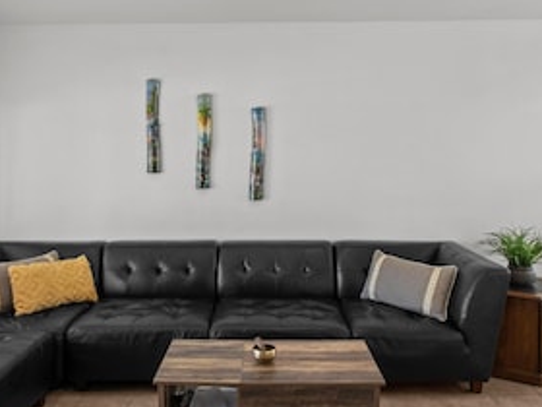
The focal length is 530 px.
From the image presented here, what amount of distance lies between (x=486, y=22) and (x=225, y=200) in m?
2.49

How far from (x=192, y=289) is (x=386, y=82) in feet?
7.18

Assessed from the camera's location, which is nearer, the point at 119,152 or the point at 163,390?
the point at 163,390

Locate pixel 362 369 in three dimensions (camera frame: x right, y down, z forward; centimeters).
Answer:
(40, 73, 251)

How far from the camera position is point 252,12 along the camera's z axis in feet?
13.0

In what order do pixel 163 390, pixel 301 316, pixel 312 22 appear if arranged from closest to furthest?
pixel 163 390
pixel 301 316
pixel 312 22

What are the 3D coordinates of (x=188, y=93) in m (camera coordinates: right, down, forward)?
(-0.67, -0.88, 4.17)

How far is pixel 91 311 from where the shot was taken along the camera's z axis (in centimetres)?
354

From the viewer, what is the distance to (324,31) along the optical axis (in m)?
4.16

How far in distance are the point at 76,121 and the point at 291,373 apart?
2.76m

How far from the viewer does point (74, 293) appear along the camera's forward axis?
3.65 metres

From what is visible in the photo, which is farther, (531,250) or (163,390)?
(531,250)

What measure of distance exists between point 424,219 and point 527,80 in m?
1.35

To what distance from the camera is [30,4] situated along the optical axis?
12.3ft

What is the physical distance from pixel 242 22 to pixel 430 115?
1659 mm

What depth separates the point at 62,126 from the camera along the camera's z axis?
417cm

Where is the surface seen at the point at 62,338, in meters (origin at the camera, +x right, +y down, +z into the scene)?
(-1.27, 0.80, 3.26)

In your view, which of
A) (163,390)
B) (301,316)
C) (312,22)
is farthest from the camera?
(312,22)

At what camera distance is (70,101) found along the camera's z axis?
415 centimetres

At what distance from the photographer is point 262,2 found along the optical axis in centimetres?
381

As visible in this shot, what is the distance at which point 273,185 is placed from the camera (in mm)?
4280

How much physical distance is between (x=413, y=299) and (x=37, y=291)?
245 centimetres
